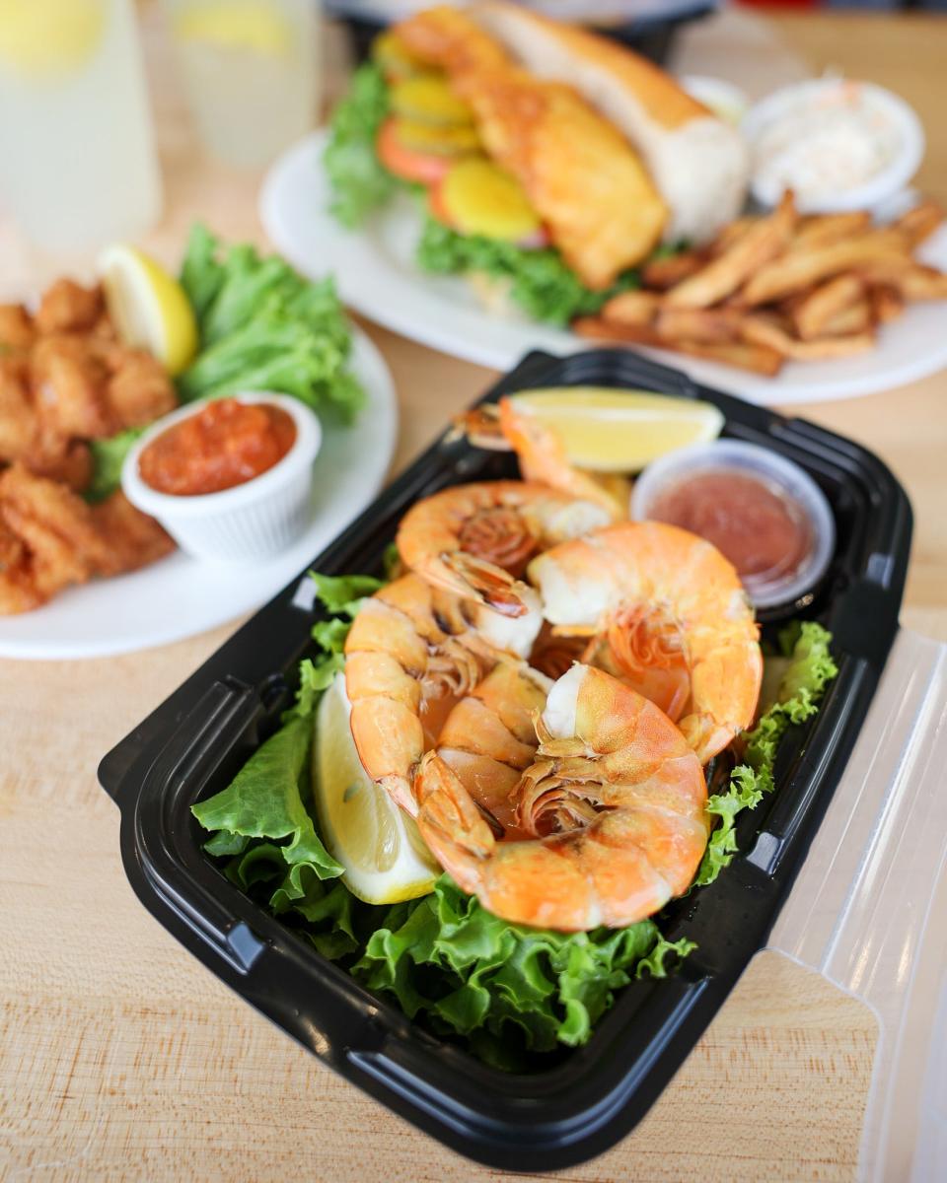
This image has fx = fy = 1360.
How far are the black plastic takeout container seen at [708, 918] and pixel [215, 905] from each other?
Straight line: 0.116 metres.

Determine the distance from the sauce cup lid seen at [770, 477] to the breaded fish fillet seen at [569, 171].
Straight line: 0.184 metres.

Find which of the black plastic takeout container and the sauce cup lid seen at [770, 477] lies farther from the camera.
I think the sauce cup lid.

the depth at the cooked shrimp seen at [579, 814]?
It's about 0.326 metres away.

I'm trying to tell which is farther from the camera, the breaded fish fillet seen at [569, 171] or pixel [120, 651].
The breaded fish fillet seen at [569, 171], I'd say.

